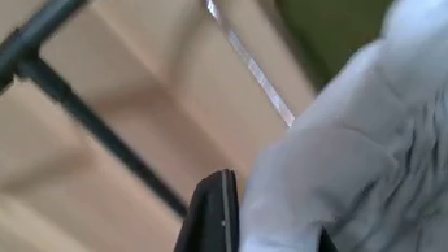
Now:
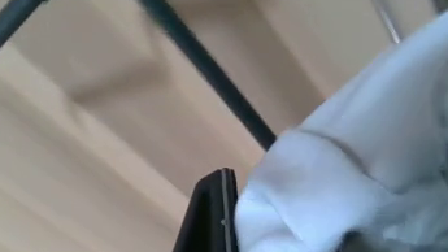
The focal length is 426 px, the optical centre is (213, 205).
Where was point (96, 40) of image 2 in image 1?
[23, 135]
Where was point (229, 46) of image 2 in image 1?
[148, 131]
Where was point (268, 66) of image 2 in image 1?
[185, 146]
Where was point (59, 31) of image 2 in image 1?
out of view
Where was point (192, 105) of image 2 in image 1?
[119, 186]
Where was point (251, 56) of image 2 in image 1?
[169, 139]
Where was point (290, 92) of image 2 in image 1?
[207, 167]
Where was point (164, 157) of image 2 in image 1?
[95, 236]
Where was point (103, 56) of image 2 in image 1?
[30, 148]
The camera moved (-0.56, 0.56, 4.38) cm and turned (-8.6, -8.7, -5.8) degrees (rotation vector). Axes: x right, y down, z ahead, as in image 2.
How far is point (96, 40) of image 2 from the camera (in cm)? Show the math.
Same point in image 1: (23, 135)
Lens distortion: small
With the camera's turn undone = (23, 135) rotated by (8.6, 8.7, 5.8) degrees = (101, 57)
Parallax in y = 57 - 40 = 17 px
Pixels from centre = 57 - 205 = -148 px
Depth = (focal length × move down - pixels from centre × move ahead) / parallax = (426 × 0.56 - (-148) × 4.38) / 17 = (238.56 - (-648.24)) / 17 = 886.8 / 17 = 52.2 cm
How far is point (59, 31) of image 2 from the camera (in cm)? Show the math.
Same point in image 1: out of view, so can't triangulate
Depth ≈ 51.6 cm
